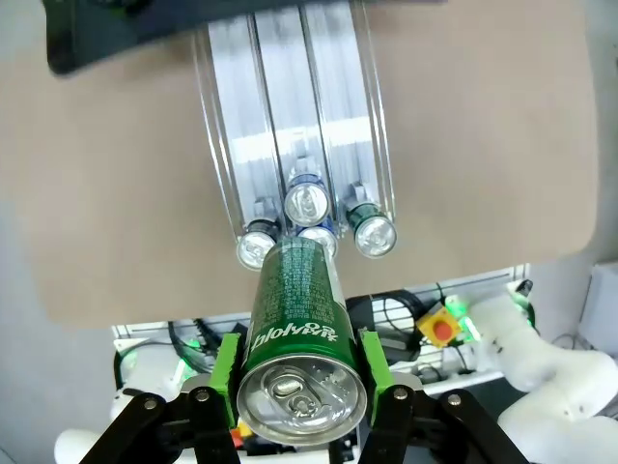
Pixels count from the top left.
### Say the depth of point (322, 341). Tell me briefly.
The z-distance from the camera to point (322, 341) is 4.7 in.

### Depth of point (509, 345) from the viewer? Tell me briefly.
The camera depth at point (509, 345) is 23.7 in.

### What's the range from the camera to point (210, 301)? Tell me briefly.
The picture puts point (210, 301) at a depth of 23.7 in.

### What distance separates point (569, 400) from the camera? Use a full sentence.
From the viewpoint of this photo, point (569, 400) is 15.9 in away.

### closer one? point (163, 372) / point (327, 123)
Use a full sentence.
Checking point (163, 372) against point (327, 123), the one with less depth is point (327, 123).

